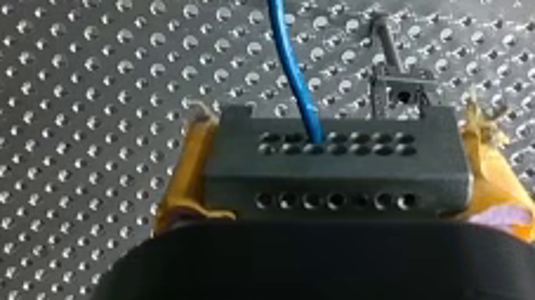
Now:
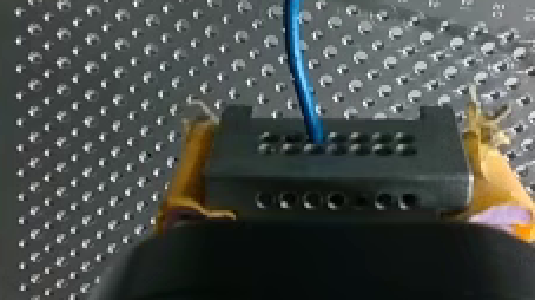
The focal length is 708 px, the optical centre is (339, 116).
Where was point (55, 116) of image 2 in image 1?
out of view
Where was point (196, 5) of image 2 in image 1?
[4, 0]
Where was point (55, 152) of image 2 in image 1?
out of view
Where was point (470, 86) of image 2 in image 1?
[307, 63]
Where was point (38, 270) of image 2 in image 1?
out of view
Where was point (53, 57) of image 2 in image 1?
out of view
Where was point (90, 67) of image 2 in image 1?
out of view
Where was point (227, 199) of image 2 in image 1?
on the gripper
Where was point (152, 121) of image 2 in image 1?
out of view
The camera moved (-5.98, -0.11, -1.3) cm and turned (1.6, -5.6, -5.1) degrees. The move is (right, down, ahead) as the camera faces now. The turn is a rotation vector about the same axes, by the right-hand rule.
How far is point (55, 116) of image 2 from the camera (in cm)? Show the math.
In image 1: out of view, so can't triangulate
Estimated depth ≈ 50.5 cm
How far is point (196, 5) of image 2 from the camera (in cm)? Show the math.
In image 1: (4, 0)
Lens distortion: small
Without the rotation = (4, 0) rotated by (-1.6, 5.6, 5.1) degrees = (96, -1)
Shift in x = 96 - 196 = -100 px
Pixels from centre = 96 - 339 = -243 px
Depth = (focal length · move right - pixels from centre · move ahead) / shift = (708 · (-5.98) - (-243) · (-1.3)) / (-100) = (-4233.84 - 315.9) / (-100) = -4549.74 / (-100) = 45.5 cm
